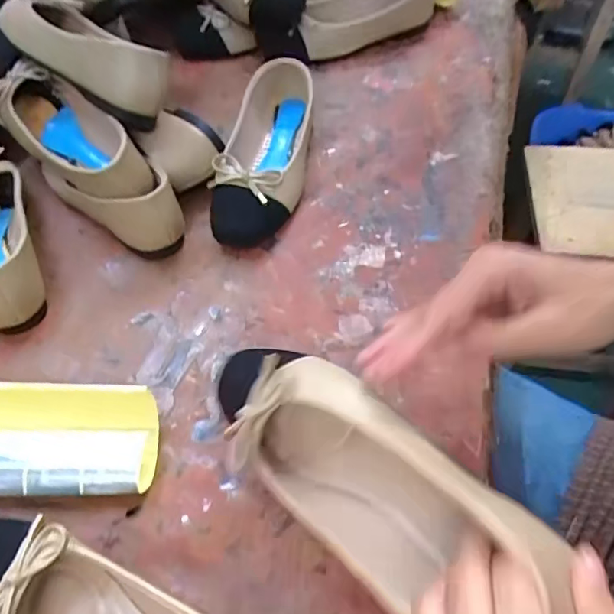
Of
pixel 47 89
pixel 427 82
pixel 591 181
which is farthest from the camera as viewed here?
pixel 591 181

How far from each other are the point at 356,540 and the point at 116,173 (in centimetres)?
35.6

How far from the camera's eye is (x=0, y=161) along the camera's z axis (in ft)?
1.698

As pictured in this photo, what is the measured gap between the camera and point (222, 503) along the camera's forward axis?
363 millimetres

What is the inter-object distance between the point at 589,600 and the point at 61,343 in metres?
0.413

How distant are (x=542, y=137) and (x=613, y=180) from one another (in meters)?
0.686

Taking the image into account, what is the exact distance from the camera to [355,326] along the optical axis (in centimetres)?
45.3

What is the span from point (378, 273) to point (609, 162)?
58.6 cm

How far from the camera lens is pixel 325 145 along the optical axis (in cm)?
58.9

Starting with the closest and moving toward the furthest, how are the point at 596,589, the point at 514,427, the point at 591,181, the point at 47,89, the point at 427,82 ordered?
the point at 596,589 → the point at 514,427 → the point at 47,89 → the point at 427,82 → the point at 591,181

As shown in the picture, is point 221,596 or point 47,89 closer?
point 221,596

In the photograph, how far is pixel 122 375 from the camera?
42.7cm

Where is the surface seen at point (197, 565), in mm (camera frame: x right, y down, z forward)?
(-74, 175, 343)

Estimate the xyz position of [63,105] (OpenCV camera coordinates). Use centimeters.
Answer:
(-26.2, -21.6, 54.8)

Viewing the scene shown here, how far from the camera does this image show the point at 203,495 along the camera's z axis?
0.366 meters

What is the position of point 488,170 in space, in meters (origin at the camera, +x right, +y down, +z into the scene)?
(0.193, -0.146, 0.568)

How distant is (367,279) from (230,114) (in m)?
0.360

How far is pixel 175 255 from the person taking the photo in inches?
19.66

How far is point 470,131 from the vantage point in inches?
23.08

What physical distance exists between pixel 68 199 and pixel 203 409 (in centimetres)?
26.9

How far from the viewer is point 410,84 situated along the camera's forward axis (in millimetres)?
632

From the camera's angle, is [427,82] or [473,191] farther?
[427,82]
